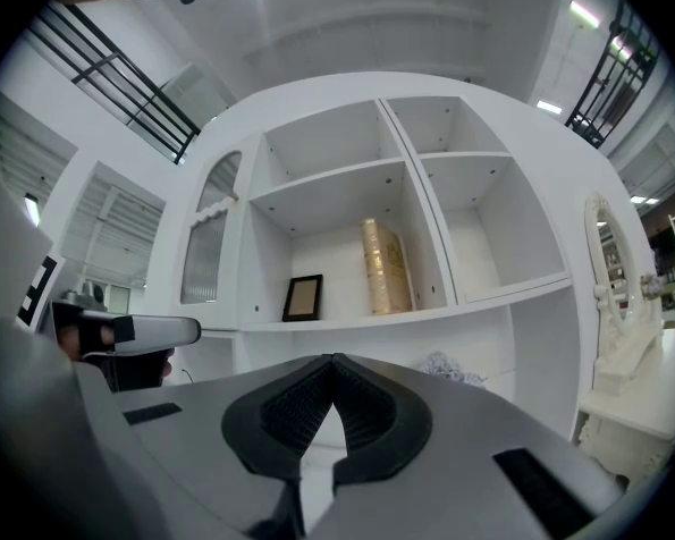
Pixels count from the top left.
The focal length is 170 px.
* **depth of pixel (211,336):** 332 mm
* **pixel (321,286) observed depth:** 539 mm
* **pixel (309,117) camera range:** 454 mm
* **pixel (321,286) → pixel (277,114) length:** 1218 mm
